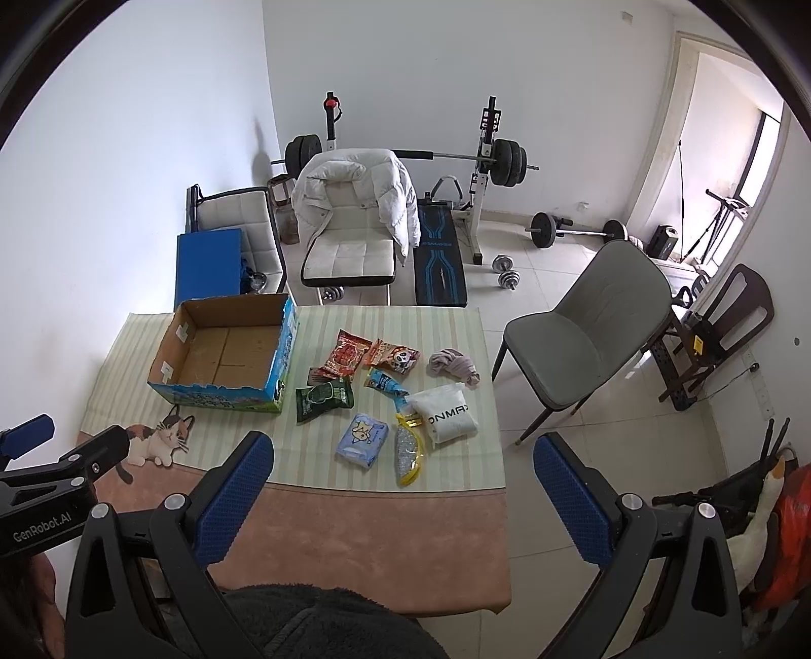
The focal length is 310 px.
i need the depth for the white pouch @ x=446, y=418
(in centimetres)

About 56.7cm.

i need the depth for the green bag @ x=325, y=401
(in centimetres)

About 59.4cm.

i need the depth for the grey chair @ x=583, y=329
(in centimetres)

About 109.4cm.

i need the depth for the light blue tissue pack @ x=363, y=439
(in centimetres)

About 56.5cm.

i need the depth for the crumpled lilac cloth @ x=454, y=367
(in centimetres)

About 65.6cm.

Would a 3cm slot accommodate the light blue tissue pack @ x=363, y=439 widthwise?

Nope.

